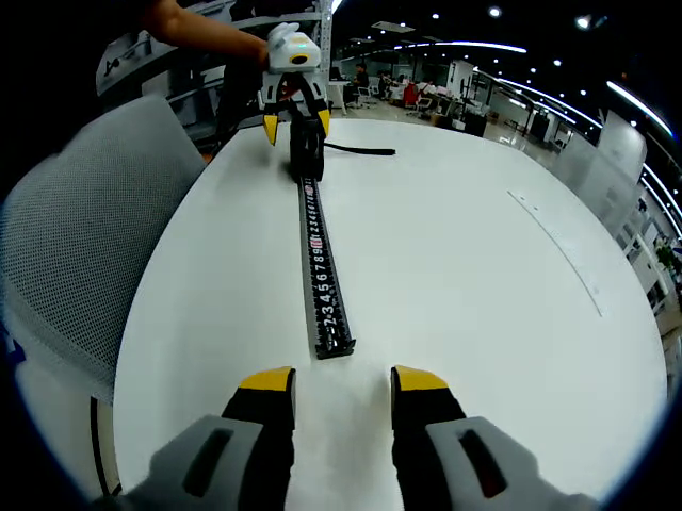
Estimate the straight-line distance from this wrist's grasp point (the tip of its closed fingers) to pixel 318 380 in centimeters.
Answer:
2.9

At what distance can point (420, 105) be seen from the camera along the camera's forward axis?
3.993 m

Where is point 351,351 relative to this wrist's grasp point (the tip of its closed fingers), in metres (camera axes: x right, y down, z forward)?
(0.000, -0.002, 0.017)

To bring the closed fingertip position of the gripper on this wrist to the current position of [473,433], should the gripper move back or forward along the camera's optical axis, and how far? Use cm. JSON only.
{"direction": "back", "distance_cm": 7.9}

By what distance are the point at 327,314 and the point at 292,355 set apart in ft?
0.126

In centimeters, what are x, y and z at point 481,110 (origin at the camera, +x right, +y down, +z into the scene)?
(318.4, -358.7, 366.6)

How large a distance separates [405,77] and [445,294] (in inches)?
254.06

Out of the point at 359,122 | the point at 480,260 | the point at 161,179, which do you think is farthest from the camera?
the point at 359,122

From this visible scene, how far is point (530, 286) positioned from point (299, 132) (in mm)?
339

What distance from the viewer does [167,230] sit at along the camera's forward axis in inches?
8.79

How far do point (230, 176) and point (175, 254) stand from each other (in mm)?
177

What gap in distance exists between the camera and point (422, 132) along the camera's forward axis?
548mm

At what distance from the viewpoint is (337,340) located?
0.136m

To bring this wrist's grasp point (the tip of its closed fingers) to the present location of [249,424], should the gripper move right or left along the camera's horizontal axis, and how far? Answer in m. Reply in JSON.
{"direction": "left", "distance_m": 0.036}

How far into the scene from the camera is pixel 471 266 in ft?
0.685

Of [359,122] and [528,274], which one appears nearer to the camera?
[528,274]

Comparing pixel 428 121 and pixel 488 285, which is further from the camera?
pixel 428 121

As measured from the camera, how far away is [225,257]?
20.0 centimetres

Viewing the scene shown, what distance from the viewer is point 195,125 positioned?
37.95 inches

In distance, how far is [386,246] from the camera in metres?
0.220

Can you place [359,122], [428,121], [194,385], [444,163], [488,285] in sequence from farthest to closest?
[428,121] > [359,122] > [444,163] > [488,285] > [194,385]

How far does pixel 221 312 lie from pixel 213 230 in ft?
0.369

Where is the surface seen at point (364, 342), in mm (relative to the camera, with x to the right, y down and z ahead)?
(14, 57, 155)

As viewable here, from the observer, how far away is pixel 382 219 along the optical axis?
0.248 metres

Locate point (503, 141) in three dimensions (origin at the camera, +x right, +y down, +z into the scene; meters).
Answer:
(3.462, -2.671, 3.500)

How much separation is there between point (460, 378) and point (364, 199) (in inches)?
8.80

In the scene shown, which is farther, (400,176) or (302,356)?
(400,176)
